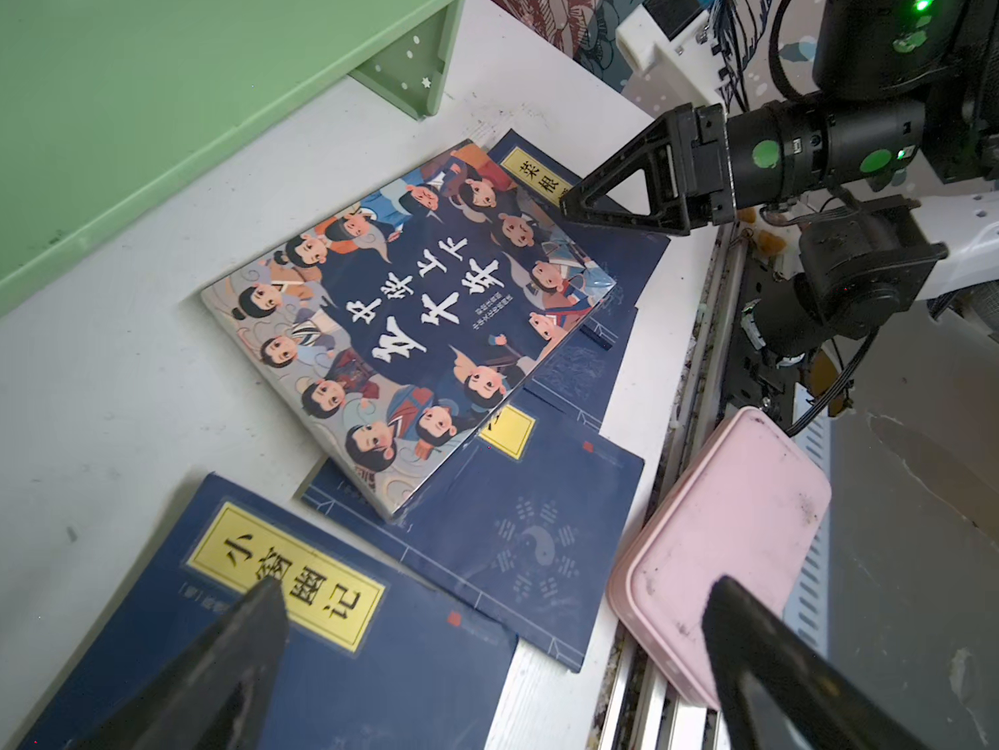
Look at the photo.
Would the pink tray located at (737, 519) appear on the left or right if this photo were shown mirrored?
left
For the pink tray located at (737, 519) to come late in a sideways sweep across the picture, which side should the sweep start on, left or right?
left
